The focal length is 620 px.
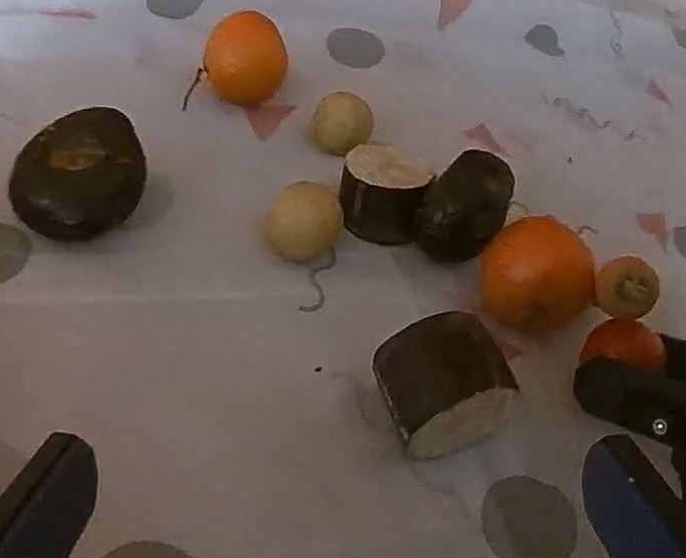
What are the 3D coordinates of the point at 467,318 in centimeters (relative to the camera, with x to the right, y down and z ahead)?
(3.4, 1.1, 16.8)

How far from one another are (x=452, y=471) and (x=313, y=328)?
0.06 meters

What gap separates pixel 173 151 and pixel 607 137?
23.4 cm

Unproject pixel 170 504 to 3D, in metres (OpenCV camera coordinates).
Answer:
(-0.043, 0.057, 0.145)

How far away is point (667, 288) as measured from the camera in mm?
248

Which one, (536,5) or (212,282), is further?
(536,5)

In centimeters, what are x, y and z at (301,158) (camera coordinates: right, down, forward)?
(-1.7, -4.9, 24.9)

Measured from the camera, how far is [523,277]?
0.20m

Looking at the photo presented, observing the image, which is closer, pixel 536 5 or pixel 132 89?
pixel 132 89

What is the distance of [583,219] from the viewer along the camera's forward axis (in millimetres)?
265

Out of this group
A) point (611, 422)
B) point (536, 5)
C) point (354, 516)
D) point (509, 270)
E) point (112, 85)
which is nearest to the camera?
point (354, 516)

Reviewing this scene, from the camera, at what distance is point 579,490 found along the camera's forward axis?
0.563 feet

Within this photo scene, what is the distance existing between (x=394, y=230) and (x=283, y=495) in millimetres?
105

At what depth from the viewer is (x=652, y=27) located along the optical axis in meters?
0.39

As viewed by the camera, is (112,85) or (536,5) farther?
(536,5)

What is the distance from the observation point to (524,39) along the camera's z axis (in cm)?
36.5

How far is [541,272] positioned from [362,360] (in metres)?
0.06

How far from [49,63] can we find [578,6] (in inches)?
13.07

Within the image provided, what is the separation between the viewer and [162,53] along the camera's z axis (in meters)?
0.27

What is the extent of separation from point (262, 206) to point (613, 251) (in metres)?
0.15

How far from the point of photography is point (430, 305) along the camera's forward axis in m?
0.21

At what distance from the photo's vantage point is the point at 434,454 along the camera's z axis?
168mm

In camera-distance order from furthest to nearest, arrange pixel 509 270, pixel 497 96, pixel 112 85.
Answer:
pixel 497 96
pixel 112 85
pixel 509 270
